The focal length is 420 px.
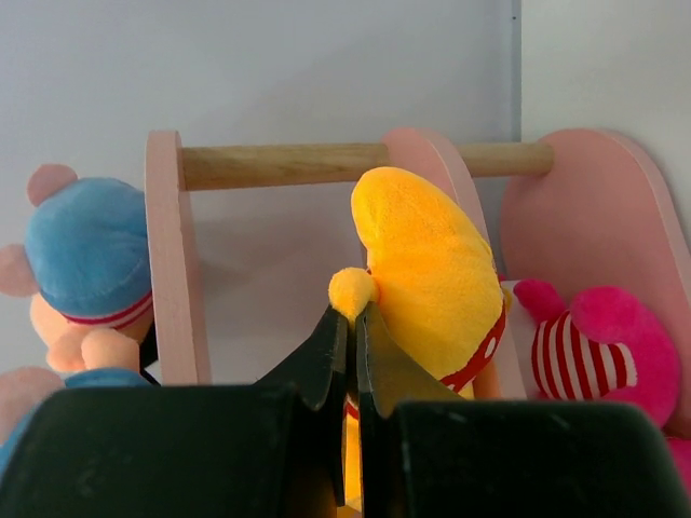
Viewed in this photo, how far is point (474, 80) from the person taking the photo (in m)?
0.471

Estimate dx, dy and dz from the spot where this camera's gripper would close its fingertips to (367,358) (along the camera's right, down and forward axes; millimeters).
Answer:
(3, 3, -57)

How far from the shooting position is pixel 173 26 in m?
0.368

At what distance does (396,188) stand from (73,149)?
32.6cm

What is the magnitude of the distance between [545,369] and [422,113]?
287mm

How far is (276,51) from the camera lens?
0.400 meters

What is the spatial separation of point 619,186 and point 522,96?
178 mm

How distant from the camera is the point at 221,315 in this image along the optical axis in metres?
0.417

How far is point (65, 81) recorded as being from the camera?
0.349m

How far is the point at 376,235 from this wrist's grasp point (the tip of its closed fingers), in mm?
31

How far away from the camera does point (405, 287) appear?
149 millimetres

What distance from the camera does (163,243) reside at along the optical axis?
0.197 metres

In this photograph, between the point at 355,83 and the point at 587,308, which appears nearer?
the point at 587,308

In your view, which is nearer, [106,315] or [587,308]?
[106,315]

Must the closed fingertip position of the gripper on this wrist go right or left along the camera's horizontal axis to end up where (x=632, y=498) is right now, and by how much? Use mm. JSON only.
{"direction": "right", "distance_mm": 18}

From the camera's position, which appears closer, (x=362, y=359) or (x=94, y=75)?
(x=362, y=359)

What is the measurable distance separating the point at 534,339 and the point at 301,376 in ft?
1.002

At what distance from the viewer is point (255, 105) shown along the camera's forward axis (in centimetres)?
40.1

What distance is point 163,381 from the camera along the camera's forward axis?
183 millimetres

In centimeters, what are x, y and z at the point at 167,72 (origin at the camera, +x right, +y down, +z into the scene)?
(-16.3, -16.7, 37.2)

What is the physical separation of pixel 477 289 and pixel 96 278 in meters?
0.204

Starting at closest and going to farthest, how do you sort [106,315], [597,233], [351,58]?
[106,315] < [597,233] < [351,58]

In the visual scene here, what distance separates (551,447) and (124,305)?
266 millimetres

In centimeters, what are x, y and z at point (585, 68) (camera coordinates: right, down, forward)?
(20.9, -17.0, 37.1)

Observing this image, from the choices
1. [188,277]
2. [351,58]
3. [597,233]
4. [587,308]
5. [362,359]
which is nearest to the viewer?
[362,359]

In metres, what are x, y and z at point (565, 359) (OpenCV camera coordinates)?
(0.160, 0.075, 0.313)

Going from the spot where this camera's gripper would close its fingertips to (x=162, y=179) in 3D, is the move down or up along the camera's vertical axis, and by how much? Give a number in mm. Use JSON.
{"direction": "up", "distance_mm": 59}
